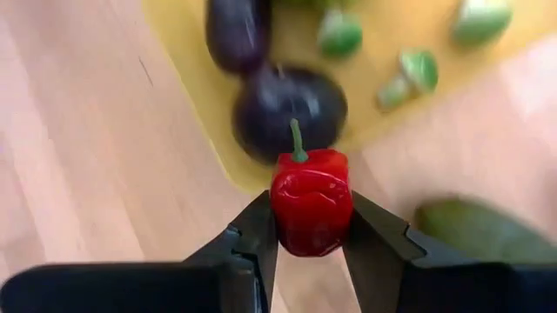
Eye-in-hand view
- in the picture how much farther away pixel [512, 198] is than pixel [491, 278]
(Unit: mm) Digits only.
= 133
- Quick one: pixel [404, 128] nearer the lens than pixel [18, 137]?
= Yes.
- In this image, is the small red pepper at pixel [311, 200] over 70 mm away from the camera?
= Yes.
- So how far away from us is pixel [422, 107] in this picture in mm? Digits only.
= 183
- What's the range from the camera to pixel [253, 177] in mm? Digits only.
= 210
